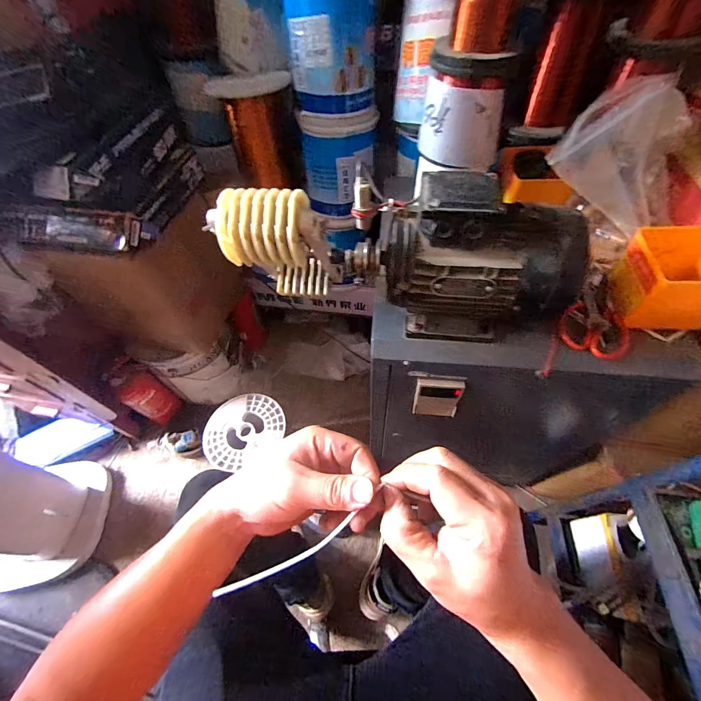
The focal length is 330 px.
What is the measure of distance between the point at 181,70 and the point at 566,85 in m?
0.875

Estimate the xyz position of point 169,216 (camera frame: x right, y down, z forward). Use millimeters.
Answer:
(-355, -263, 640)

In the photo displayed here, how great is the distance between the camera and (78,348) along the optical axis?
75.3 cm

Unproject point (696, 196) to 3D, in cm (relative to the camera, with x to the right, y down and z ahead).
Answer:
(46.5, -20.6, 43.8)

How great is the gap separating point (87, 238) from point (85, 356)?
13.32 inches

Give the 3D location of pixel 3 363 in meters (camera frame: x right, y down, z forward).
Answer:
(-0.689, 0.025, 0.648)

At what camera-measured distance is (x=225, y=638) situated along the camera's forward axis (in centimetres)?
35.8

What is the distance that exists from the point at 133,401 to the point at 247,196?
2.635ft

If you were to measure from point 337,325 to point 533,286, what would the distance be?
2.735ft

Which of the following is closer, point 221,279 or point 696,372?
point 696,372

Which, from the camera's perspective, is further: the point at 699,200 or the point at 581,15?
the point at 581,15

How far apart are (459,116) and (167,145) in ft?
1.803

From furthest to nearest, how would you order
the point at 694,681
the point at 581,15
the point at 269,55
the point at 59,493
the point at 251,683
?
the point at 59,493 → the point at 269,55 → the point at 581,15 → the point at 694,681 → the point at 251,683

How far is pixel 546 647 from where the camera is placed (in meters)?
0.194

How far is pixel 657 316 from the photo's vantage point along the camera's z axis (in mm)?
466

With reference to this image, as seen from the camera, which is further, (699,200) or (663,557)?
(663,557)

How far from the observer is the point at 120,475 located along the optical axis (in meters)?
0.957

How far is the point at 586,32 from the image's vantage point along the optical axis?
0.530m

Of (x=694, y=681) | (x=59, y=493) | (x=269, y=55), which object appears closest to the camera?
(x=694, y=681)

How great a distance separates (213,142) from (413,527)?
3.771 ft

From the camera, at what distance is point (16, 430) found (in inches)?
37.99

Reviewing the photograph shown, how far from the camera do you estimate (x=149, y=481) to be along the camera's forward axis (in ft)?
3.150

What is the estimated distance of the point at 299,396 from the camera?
1.179 meters
